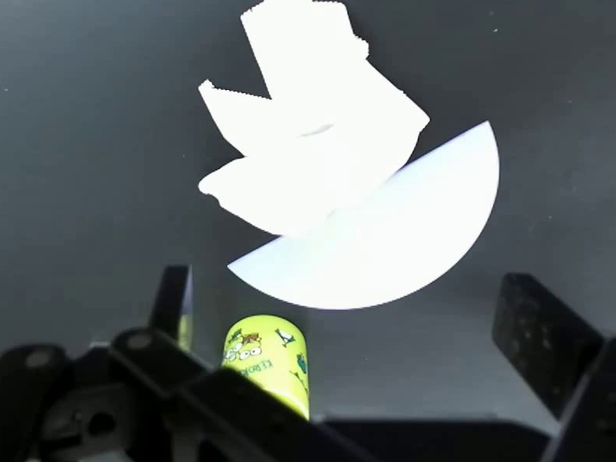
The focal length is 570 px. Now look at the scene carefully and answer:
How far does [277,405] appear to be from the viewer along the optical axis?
9.1 centimetres

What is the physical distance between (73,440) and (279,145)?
0.375 meters

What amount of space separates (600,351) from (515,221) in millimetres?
411

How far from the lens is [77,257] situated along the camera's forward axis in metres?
0.527

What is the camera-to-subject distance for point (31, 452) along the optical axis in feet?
0.267

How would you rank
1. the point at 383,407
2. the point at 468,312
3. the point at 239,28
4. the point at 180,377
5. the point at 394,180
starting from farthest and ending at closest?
1. the point at 383,407
2. the point at 468,312
3. the point at 394,180
4. the point at 239,28
5. the point at 180,377

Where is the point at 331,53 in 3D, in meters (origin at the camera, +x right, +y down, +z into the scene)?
(0.017, -0.133, 0.429)

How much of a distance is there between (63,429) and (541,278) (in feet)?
1.706

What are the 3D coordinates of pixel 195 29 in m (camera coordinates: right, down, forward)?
(-0.084, -0.151, 0.417)

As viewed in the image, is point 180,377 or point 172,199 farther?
point 172,199

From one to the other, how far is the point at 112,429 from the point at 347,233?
0.413 m

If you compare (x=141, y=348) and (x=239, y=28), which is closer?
(x=141, y=348)

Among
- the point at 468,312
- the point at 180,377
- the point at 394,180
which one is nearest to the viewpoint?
the point at 180,377

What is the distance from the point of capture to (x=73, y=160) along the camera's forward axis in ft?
1.545

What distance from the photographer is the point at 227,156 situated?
474 millimetres

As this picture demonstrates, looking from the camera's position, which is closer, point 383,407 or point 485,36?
point 485,36

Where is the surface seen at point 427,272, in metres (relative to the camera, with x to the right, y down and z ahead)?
(0.109, 0.038, 0.544)

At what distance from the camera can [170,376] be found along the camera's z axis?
10.1 cm

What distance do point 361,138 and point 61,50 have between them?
0.245 m

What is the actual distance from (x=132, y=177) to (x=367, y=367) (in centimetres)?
31.5

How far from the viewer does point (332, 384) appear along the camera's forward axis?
0.626 metres

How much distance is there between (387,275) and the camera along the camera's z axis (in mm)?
545

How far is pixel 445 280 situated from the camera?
21.70 inches
